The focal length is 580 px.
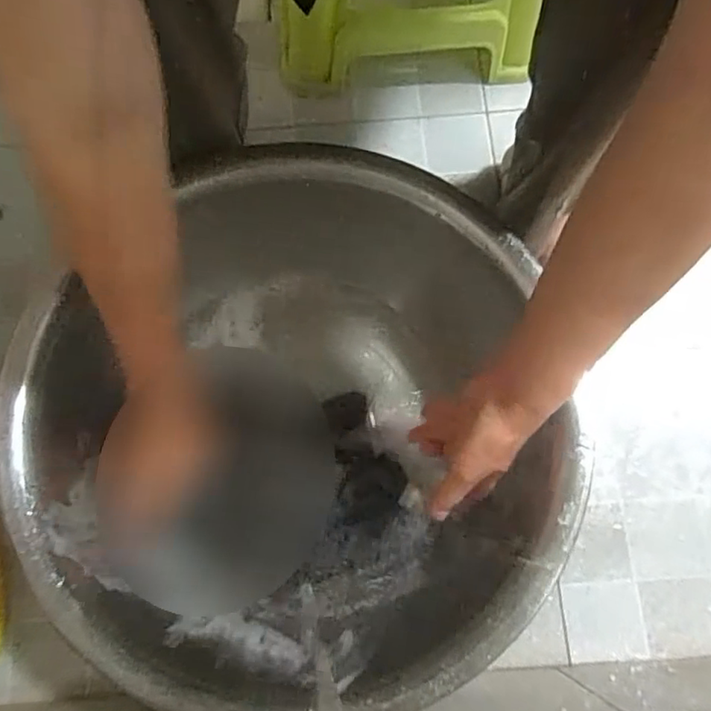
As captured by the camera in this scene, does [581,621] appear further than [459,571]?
Yes

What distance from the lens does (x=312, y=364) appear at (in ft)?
1.984

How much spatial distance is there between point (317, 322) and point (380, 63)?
0.311m

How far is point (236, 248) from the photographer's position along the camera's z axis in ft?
1.968

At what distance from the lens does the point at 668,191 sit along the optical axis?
1.024 feet

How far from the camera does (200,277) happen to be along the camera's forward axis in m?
0.586

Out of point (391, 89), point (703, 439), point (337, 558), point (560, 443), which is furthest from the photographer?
point (391, 89)

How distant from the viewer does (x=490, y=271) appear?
23.00 inches

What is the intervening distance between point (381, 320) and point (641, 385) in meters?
0.272

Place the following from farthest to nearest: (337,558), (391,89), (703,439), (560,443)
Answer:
(391,89) → (703,439) → (337,558) → (560,443)

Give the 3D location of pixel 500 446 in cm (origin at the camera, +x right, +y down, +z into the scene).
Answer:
(10.0, 6.3, 40.4)

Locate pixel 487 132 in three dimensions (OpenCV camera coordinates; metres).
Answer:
(0.149, -0.254, 0.682)

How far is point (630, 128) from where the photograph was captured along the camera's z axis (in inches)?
12.62

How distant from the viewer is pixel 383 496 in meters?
0.558

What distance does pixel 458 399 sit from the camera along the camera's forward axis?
57.9cm

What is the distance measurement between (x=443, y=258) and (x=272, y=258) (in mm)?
178

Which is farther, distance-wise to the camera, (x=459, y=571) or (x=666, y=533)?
(x=666, y=533)

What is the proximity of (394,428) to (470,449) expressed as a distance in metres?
0.170

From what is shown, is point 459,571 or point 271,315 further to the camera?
point 271,315

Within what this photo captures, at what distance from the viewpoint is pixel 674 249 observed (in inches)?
12.48

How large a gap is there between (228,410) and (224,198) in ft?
0.711

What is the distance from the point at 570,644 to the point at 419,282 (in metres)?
0.379

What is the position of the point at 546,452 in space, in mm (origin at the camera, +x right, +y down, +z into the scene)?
(154, 79, 474)
